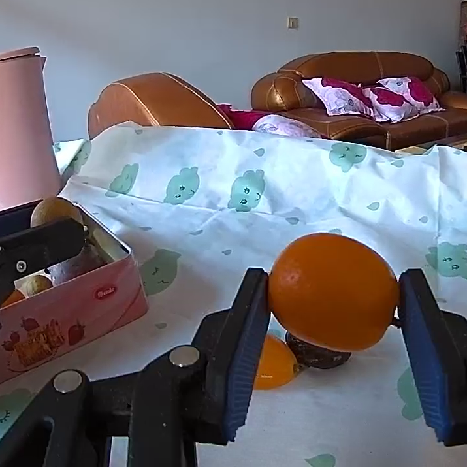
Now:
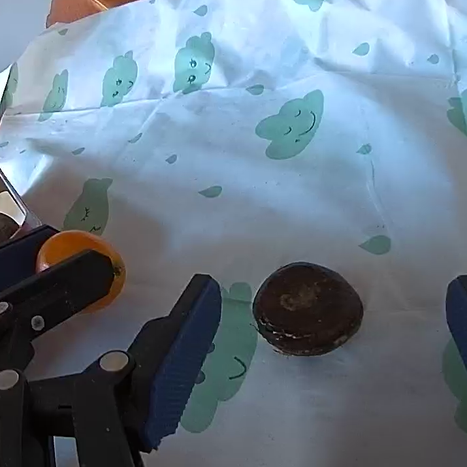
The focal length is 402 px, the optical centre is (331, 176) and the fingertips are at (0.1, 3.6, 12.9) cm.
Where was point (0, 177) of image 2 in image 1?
[97, 222]
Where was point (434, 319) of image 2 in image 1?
[395, 362]
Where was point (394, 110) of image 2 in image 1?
[389, 249]
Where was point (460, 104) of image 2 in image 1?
[436, 251]
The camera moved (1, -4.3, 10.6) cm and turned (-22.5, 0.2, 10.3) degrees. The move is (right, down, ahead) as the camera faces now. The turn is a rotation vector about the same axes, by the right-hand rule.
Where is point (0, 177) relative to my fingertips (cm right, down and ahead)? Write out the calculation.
In image 1: (97, 222)
Lens distortion: too large to triangulate
Estimated depth: about 19.4 cm
Right of the camera: about -21.4 cm
Down from the camera: about 0.1 cm
Offset = (right, down, depth) - fingertips = (-21.4, 0.1, 19.4) - (0.1, 3.6, 12.9) = (-21.5, -3.5, 6.5) cm
Is that point where the fingertips would close? no
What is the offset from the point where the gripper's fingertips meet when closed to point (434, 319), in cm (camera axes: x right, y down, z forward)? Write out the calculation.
In image 1: (395, 362)
Lens distortion: too large to triangulate
Estimated depth: about 14.3 cm
Right of the camera: about 3.9 cm
Down from the camera: about 5.4 cm
Offset = (right, down, depth) - fingertips = (3.9, 5.4, 14.3) - (0.1, 3.6, 12.9) = (3.8, 1.8, 1.4) cm
Is that point where the fingertips would close? no
